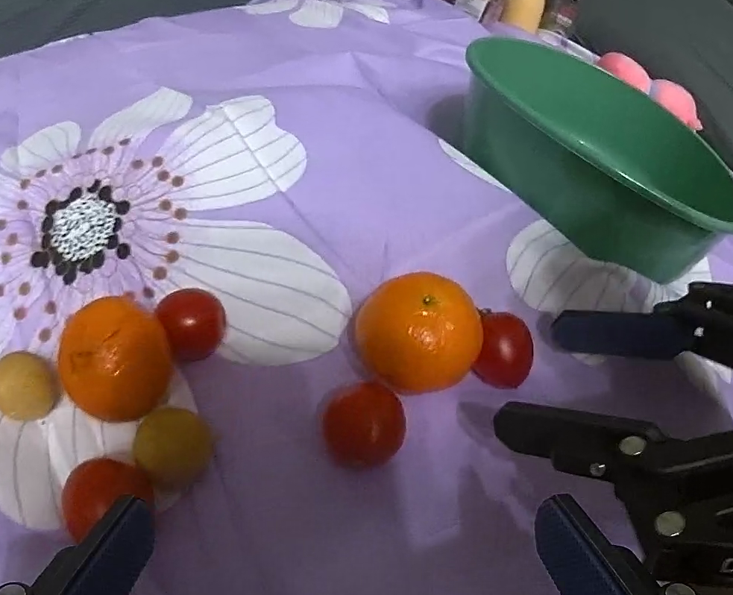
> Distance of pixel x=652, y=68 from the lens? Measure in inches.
24.6
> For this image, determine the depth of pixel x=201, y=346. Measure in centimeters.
16.2
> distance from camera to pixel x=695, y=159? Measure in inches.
10.9
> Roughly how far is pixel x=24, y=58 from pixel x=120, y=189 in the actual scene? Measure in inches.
13.6
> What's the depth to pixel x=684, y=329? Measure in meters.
0.144
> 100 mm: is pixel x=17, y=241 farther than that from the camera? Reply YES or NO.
YES.
